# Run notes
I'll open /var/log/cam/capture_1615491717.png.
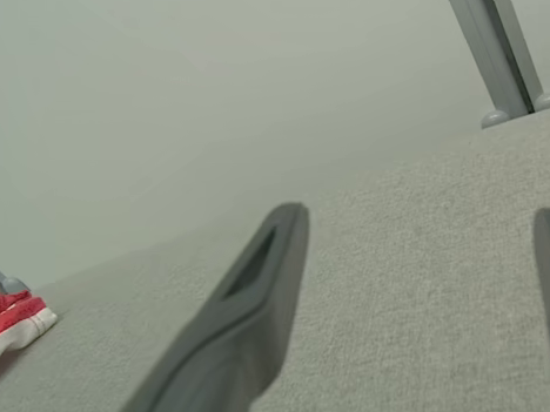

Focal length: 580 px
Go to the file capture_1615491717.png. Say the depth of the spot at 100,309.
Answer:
Close to 50.9 cm.
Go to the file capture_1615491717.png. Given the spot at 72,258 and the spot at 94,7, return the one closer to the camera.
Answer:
Looks like the spot at 94,7.
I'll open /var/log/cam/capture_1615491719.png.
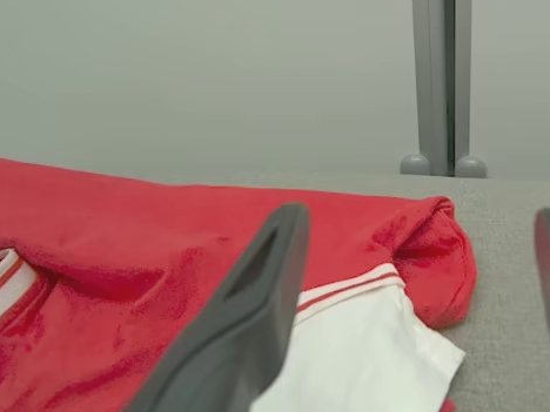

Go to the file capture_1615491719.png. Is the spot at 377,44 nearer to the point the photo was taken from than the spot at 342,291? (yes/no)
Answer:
No.
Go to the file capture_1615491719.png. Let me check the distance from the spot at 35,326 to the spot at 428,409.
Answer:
Best guess: 16.8 cm.
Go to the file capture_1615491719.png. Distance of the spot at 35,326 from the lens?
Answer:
That's 27.0 cm.
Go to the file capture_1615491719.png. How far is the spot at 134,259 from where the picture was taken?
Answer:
Estimated at 27.6 cm.
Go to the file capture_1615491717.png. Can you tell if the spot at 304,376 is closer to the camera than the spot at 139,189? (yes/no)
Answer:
Yes.
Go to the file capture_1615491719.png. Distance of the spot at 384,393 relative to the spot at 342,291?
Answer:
Straight line: 5.7 cm.
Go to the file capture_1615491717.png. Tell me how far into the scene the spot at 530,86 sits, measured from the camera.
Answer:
Roughly 64.7 cm.
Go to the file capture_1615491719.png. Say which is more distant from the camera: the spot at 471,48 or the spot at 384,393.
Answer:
the spot at 471,48
